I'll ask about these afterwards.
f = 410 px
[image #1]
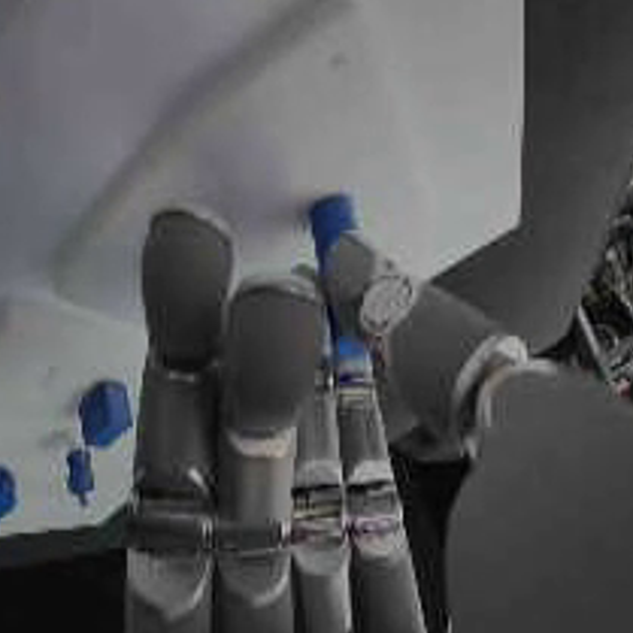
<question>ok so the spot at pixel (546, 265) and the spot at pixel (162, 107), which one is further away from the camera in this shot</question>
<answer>spot at pixel (546, 265)</answer>
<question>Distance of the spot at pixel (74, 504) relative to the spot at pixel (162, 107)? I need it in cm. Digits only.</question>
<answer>27.8</answer>
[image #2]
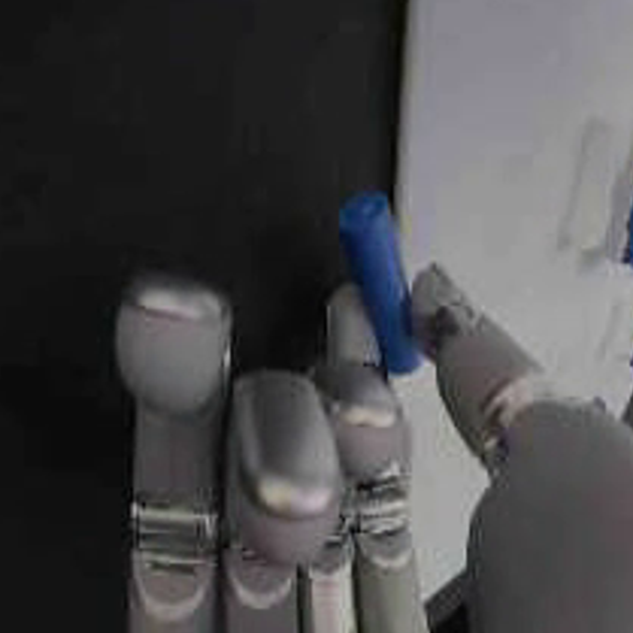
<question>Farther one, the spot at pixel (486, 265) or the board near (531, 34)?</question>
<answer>spot at pixel (486, 265)</answer>
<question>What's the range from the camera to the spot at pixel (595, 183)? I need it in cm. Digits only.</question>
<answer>17.5</answer>
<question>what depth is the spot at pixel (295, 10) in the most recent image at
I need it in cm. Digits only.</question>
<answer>9.9</answer>
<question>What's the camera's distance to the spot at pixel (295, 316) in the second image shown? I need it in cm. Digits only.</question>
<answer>13.9</answer>
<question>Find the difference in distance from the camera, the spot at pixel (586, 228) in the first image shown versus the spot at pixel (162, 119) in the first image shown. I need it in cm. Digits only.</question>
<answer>15.9</answer>
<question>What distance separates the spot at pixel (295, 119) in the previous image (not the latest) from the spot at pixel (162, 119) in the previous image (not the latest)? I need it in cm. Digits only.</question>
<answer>3.7</answer>
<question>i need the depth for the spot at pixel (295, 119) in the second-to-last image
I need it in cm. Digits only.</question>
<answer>11.8</answer>
